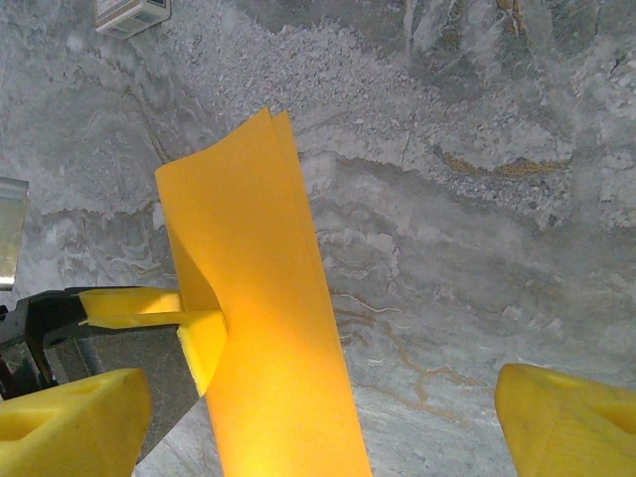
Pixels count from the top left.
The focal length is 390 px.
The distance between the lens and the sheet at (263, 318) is 7.6 in.
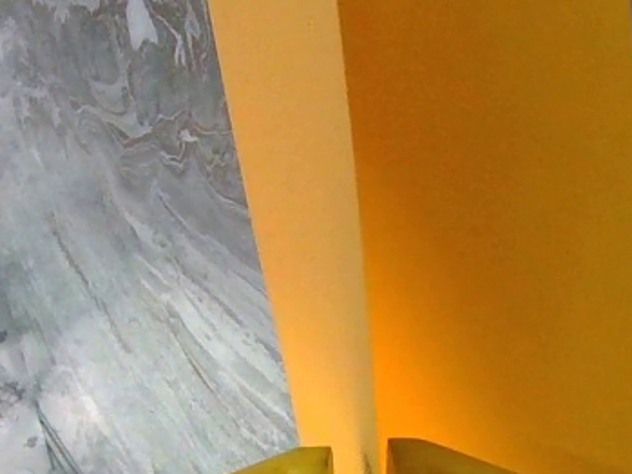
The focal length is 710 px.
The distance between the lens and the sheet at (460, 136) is 3.4 in.
